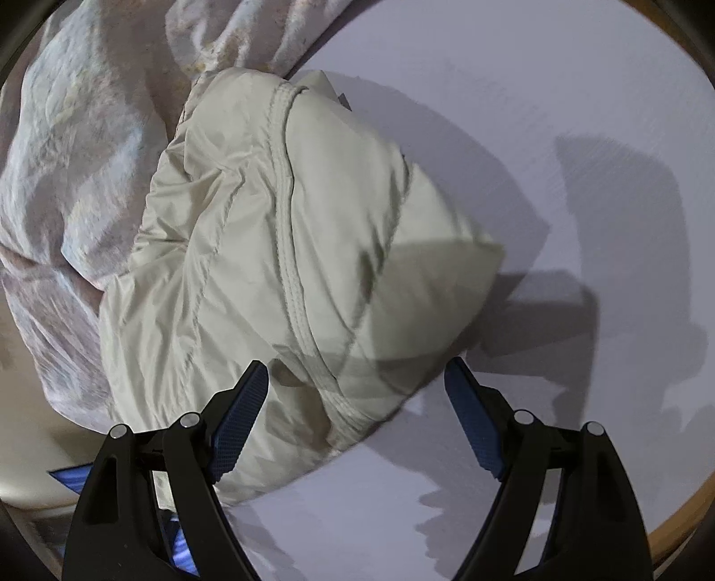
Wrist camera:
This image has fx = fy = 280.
> Tell me the distance from the camera to the spot at (508, 115). Roughly is fine.
approx. 12 cm
> Let me know the depth of the spot at (362, 87). Roughly is fine.
approx. 15 cm
> If you measured straight from the spot at (508, 275) to the spot at (362, 87) with a ruler, what would you get? Roughly is fine.
approx. 16 cm
> What's the distance to the spot at (537, 252) from the camera position? Roughly is fine.
approx. 12 cm
> Taking the spot at (510, 382) as the closer one, how much farther is the spot at (346, 89)? Roughly is fine.
approx. 3 cm
> Does the spot at (508, 275) appear deeper in the image than the spot at (559, 453)?
yep
